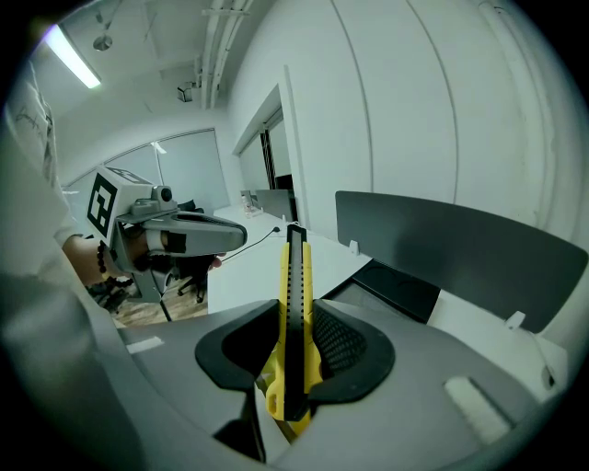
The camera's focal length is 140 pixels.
1. i need the depth for pixel (247, 159)
(Unit: mm) Number only.
2167
2. Tell me how far into the scene pixel (263, 227) sits, measured from the camera. (Unit: mm) Number only.
1034
3. I need the depth offset of pixel (204, 181) relative to pixel (300, 122), please. (Unit: mm) Number only.
1629
4. What's the distance to the utility knife at pixel (295, 303) from the camera position? (Unit: mm) Number only.
113
5. what is distance of pixel (371, 112) to the camera
(Unit: mm) Number only.
387
6. Guess how far pixel (242, 178) is from the lens. (Unit: mm) Number only.
2701
